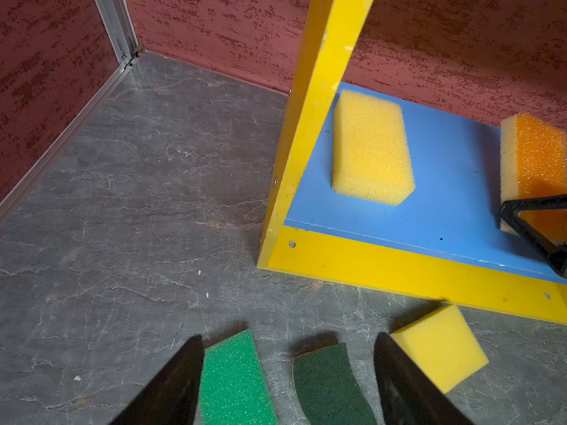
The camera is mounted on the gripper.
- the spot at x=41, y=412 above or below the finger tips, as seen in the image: below
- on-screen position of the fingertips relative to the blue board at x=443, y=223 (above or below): below
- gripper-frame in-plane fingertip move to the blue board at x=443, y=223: right 15.3 centimetres / down 2.9 centimetres
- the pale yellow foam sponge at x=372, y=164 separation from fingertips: 17.0 centimetres
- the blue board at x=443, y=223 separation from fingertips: 21.1 centimetres
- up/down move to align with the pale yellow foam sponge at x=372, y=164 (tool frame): up 2.5 centimetres
